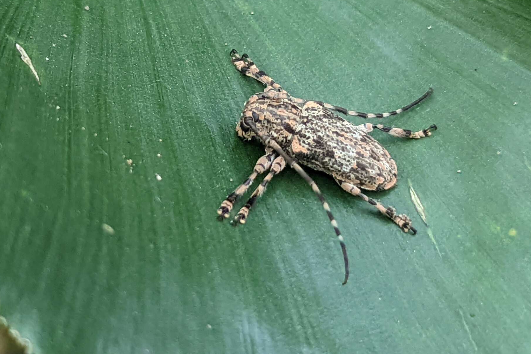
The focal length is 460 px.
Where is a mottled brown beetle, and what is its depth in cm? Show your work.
Pixel: (316, 147)
Opposite edges: (241, 116), (395, 179)
Size in pixels = sqrt((395 - 241)^2 + (179 - 116)^2) = 166 px
Actual size: about 1.4 cm
Distance = focal length * actual size / size in pixels = 460 * 1.4 / 166 = 3.9 cm
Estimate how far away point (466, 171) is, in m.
0.035
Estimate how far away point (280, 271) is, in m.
0.031
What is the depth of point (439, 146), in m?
0.036
